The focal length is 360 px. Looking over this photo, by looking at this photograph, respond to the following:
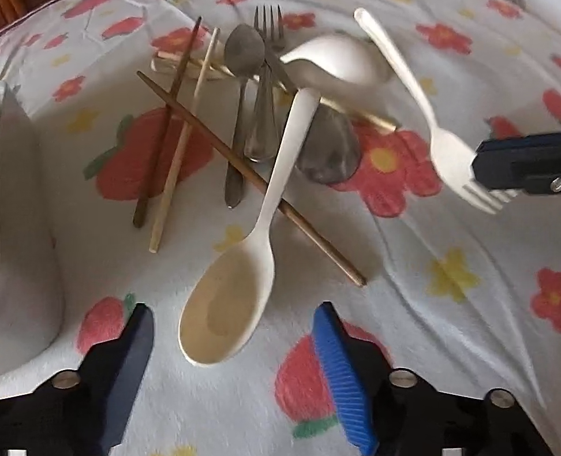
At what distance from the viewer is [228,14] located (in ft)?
0.98

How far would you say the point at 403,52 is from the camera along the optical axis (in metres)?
0.25

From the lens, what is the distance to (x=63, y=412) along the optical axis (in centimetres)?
5.7

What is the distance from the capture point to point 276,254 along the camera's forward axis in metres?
0.17

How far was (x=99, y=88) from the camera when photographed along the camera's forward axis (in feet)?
0.82

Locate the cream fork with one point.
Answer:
(425, 106)

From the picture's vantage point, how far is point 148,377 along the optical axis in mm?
136

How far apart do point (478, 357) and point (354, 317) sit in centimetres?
6.2

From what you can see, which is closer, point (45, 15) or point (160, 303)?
point (160, 303)

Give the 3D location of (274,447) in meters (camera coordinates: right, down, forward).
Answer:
(0.000, 0.086, 0.120)

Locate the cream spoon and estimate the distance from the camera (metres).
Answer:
[234,290], 0.144 metres

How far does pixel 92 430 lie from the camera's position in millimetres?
60

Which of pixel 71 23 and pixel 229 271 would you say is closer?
pixel 229 271

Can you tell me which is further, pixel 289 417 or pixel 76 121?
pixel 76 121

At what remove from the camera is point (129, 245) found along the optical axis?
17.1 centimetres

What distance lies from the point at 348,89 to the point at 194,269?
156mm

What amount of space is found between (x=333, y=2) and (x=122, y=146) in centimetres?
25.4

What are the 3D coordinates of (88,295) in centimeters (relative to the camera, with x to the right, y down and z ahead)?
(-9.5, 3.5, 15.7)

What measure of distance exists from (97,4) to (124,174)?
0.37 m
